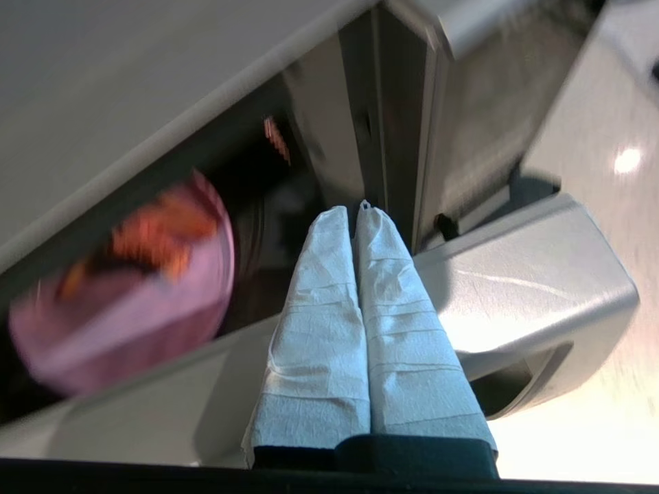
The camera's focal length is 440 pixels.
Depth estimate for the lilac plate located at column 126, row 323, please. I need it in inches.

13.6 in

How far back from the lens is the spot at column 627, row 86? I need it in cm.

39.7 cm

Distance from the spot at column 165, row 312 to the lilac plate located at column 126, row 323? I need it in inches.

1.3 in

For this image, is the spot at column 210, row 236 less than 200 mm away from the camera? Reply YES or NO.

NO

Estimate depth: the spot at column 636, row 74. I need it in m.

0.398 m

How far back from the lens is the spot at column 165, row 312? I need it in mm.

343 mm

